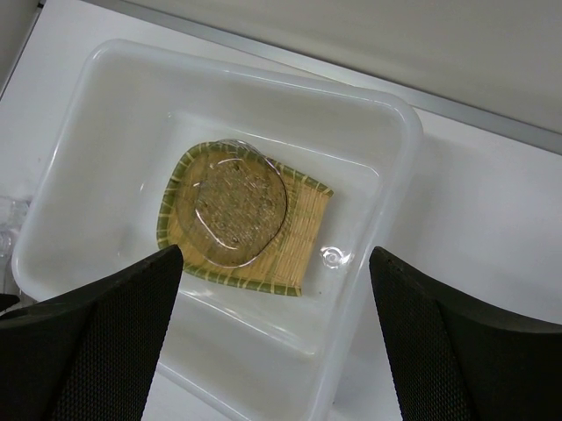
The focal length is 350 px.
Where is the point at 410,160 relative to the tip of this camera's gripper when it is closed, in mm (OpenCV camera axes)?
(106, -58, 133)

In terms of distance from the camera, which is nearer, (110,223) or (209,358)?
(209,358)

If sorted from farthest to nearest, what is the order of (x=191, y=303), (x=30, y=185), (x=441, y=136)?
1. (x=30, y=185)
2. (x=191, y=303)
3. (x=441, y=136)

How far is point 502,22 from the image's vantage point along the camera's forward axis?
0.870 ft

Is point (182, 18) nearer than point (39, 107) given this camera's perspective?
Yes

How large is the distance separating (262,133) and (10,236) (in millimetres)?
473

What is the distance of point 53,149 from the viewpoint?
40.0cm

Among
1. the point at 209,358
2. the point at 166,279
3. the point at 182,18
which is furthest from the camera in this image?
the point at 182,18

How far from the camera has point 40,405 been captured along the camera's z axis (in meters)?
0.068

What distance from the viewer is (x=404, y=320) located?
104mm

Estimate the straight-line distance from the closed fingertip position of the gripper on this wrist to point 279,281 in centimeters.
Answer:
25.8

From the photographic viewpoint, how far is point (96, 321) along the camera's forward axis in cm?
8.3

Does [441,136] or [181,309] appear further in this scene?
[181,309]

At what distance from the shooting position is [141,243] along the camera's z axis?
1.621ft

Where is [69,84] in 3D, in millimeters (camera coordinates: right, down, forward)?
(-374, -211, 582)

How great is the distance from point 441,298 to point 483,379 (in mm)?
27

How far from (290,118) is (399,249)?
195 mm

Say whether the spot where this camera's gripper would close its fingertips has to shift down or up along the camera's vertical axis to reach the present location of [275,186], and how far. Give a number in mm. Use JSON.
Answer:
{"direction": "up", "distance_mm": 45}

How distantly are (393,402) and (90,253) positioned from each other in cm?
42.4

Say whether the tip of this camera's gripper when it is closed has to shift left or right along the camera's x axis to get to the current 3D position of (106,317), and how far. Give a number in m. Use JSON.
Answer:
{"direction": "left", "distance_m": 0.041}

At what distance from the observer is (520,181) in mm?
371

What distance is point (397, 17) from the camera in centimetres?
31.4

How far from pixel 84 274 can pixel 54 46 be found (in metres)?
0.439

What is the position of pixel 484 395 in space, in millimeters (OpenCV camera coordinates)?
(37, 35, 64)

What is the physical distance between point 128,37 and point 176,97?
0.202m

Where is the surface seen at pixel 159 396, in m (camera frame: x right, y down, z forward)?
(-0.174, 0.254, 0.458)

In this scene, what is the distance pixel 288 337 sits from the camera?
417 mm
